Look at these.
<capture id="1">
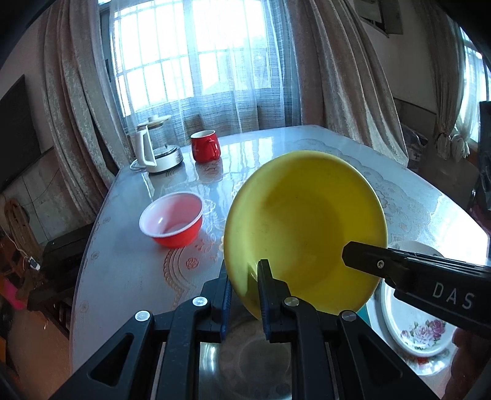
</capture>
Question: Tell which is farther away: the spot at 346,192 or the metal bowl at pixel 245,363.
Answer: As for the spot at 346,192 and the metal bowl at pixel 245,363, the farther away is the metal bowl at pixel 245,363.

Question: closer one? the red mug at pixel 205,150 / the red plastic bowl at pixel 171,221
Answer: In the comparison between the red mug at pixel 205,150 and the red plastic bowl at pixel 171,221, the closer to the camera is the red plastic bowl.

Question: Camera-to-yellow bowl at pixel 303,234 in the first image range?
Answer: Seen from the camera, the yellow bowl at pixel 303,234 in the first image lies at a depth of 14.0 centimeters.

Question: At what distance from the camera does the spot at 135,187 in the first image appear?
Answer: From where the picture was taken, the spot at 135,187 in the first image is about 49.7 centimeters away.

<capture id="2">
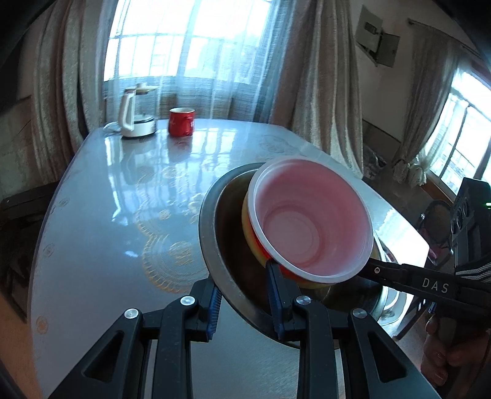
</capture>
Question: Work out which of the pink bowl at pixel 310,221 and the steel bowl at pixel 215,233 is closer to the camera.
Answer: Measured from the camera, the closer of the pink bowl at pixel 310,221 and the steel bowl at pixel 215,233 is the steel bowl.

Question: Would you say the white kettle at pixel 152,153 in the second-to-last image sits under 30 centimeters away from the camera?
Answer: nope

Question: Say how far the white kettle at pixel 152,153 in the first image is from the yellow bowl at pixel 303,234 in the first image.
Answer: Straight-line distance, the white kettle at pixel 152,153 in the first image to the yellow bowl at pixel 303,234 in the first image: 50.9 centimeters.

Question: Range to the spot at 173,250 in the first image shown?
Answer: The z-distance from the camera to the spot at 173,250 in the first image shown is 29.6 centimeters.

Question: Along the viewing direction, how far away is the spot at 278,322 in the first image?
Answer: From where the picture was taken, the spot at 278,322 in the first image is about 7.0 centimeters away.

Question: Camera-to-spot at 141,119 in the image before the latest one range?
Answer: The spot at 141,119 in the image before the latest one is at a depth of 79.9 centimeters.

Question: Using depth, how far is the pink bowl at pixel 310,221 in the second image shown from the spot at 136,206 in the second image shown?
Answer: The spot at 136,206 in the second image shown lies at a distance from the pink bowl at pixel 310,221 in the second image shown of about 27.3 centimeters.

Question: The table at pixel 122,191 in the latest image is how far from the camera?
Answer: The distance between the lens and the table at pixel 122,191 in the latest image is 30.8 centimeters.

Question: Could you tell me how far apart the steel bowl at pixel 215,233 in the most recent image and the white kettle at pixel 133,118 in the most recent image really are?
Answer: Measured point to point, the steel bowl at pixel 215,233 in the most recent image and the white kettle at pixel 133,118 in the most recent image are 54.1 centimeters apart.

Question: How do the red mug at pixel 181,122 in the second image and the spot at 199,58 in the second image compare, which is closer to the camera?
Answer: Looking at the red mug at pixel 181,122 in the second image and the spot at 199,58 in the second image, the camera sits closer to the red mug at pixel 181,122 in the second image.

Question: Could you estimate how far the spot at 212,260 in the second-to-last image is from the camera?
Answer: The estimated depth of the spot at 212,260 in the second-to-last image from the camera is 27.5 centimeters.

